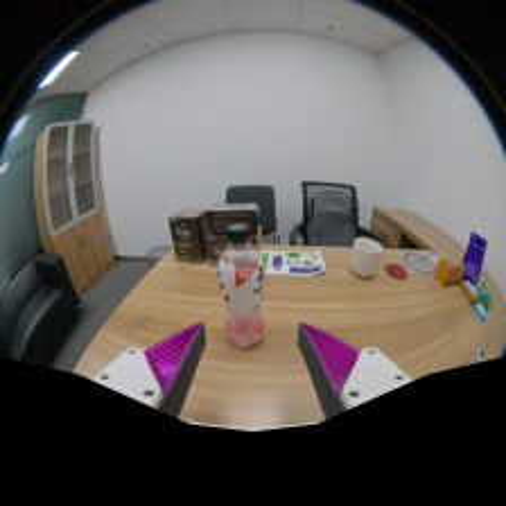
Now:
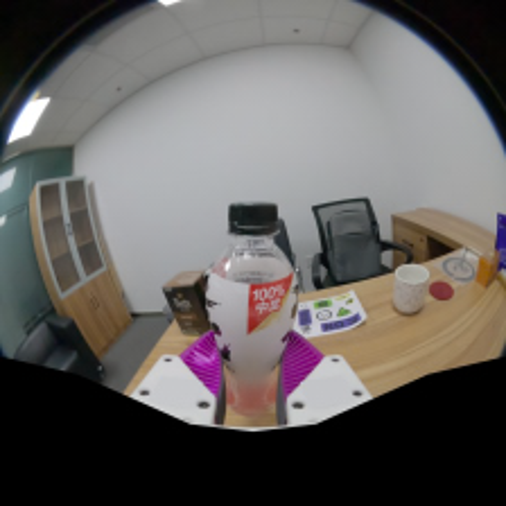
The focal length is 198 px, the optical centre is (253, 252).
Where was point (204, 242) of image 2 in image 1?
[196, 196]
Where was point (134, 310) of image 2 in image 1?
[117, 253]
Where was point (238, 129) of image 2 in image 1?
[250, 100]
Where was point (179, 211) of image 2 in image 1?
[179, 163]
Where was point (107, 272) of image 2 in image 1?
[98, 213]
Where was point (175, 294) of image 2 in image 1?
[178, 224]
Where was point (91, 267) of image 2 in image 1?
[84, 208]
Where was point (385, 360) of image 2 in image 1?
[334, 301]
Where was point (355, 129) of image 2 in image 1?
[360, 125]
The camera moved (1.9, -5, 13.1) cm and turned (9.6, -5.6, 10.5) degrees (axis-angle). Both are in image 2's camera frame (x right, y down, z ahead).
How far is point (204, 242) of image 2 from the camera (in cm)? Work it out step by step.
In image 1: (196, 196)
Lens distortion: small
Without the rotation = (196, 196) rotated by (-9.6, 5.6, -10.5) degrees = (212, 240)
Disparity in x = 212 - 204 = 8 px, too small to triangulate
Depth by eye ≈ 169.5 cm
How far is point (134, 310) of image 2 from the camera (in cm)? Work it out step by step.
In image 1: (117, 253)
Lens distortion: too large to triangulate
Depth by eye ≈ 204.0 cm
